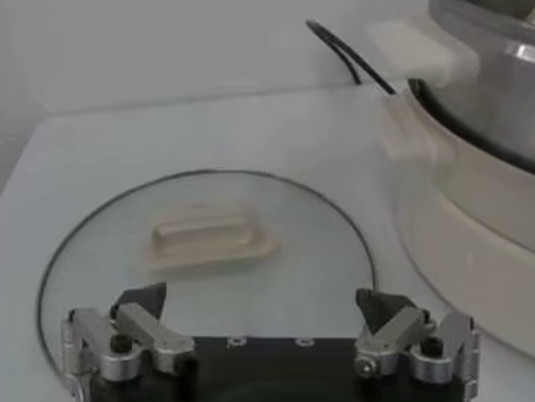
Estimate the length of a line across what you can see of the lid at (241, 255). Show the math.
Actual size ≈ 27.6 cm
Opposite edges: (48, 269), (367, 247)
Size in the image = √((367 − 48)² + (269 − 247)²) = 320 px
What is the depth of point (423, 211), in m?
0.35
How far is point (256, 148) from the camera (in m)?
0.54
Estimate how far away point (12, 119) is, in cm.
62.7
